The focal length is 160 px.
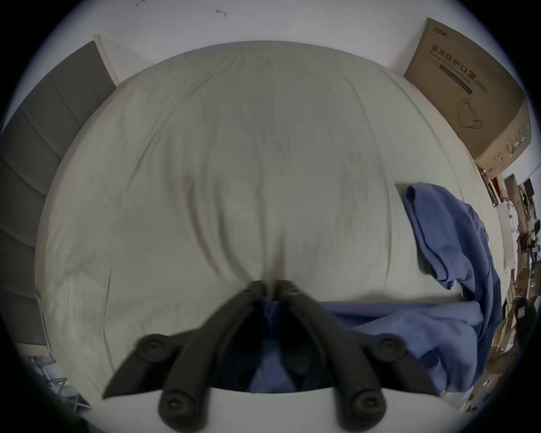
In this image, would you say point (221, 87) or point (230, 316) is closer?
point (230, 316)

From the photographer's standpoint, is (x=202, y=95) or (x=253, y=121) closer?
(x=253, y=121)

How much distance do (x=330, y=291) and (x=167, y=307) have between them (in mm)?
116

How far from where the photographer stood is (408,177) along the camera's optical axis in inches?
5.34

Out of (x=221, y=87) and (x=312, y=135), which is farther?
(x=221, y=87)

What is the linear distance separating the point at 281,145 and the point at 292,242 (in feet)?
0.296

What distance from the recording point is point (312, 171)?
130 millimetres

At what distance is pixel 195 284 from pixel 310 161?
0.134 metres

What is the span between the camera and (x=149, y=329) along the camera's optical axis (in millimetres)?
80

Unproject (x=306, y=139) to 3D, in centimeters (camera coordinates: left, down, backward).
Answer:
(-3.6, -7.6, -14.3)

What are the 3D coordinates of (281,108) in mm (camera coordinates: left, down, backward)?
(-13, -129, -162)

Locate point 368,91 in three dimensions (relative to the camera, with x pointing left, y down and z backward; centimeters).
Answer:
(-18.9, -24.5, -20.9)

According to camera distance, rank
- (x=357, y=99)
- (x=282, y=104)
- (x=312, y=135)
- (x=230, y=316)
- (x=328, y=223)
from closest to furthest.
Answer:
(x=230, y=316), (x=328, y=223), (x=312, y=135), (x=282, y=104), (x=357, y=99)

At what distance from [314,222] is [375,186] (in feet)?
0.245

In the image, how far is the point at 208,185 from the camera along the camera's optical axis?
123 mm

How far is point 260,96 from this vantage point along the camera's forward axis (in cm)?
17.3

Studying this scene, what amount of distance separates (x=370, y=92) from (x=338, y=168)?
0.255 metres

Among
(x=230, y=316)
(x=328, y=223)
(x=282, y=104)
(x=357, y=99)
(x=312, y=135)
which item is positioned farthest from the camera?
(x=357, y=99)

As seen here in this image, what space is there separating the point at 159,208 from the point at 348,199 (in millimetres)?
159

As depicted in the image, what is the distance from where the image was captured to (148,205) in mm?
115

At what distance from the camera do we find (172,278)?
0.316 ft

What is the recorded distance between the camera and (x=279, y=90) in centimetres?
18.1

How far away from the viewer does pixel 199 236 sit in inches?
4.26
